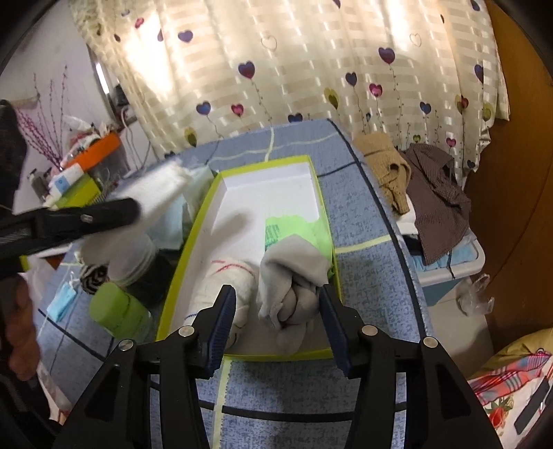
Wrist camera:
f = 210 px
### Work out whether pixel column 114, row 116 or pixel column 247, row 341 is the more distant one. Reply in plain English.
Probably pixel column 114, row 116.

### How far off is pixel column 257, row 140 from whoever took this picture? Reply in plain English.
Looks like 51.6 cm.

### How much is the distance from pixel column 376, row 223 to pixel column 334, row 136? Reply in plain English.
About 27.7 cm, straight-line.

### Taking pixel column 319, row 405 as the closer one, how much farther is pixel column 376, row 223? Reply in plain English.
That's about 10.0 cm.

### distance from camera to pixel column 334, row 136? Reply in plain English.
Its depth is about 40.9 cm.

